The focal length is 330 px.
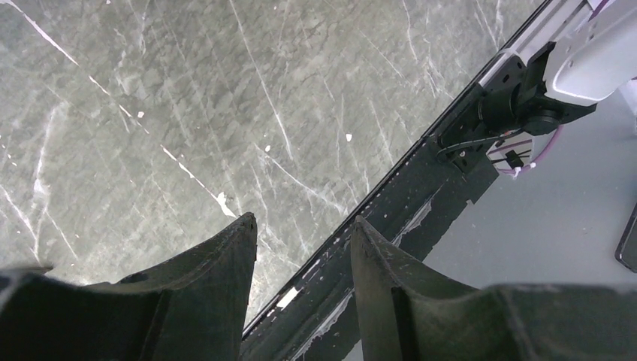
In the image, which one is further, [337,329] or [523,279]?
[523,279]

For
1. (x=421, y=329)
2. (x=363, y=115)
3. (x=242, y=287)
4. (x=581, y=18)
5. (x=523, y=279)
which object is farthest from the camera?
(x=581, y=18)

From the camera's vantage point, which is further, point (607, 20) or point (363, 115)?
point (363, 115)

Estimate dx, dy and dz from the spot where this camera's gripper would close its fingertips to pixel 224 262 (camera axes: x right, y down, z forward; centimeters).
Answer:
(-2.1, 0.6, -5.5)

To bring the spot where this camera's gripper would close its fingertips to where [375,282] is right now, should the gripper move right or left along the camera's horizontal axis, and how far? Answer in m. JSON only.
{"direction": "right", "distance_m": 0.022}

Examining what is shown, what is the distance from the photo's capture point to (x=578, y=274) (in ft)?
1.796

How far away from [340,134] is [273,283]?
0.673 ft

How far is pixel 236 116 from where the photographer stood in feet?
1.249

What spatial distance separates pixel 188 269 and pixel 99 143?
33.0 centimetres

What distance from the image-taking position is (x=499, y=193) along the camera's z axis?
0.493 metres

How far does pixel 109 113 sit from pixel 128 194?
0.290ft

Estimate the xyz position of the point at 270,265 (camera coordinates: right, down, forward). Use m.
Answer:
(-0.057, 0.100, 0.394)

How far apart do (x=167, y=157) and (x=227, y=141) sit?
0.223 ft

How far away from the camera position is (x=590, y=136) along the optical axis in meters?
0.553

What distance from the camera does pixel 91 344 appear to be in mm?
45

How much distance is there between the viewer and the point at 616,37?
262 millimetres

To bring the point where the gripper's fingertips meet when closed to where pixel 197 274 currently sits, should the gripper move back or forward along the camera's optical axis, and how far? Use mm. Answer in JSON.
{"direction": "back", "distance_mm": 71}

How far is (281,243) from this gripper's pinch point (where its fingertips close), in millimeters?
258

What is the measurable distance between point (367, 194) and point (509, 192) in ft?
0.789

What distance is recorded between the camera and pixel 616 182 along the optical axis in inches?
22.56

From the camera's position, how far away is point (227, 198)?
14.89 inches

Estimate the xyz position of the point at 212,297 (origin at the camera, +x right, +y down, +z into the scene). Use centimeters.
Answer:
(-2.7, 3.0, 8.4)

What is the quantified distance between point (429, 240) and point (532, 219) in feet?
0.650

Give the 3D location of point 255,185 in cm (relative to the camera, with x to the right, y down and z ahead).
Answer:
(-7.5, 0.3, 38.8)

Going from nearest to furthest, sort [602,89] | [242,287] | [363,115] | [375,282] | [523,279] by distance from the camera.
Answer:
[375,282], [242,287], [602,89], [363,115], [523,279]

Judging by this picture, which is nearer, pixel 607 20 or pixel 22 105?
pixel 607 20

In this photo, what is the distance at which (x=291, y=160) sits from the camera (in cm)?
40.1
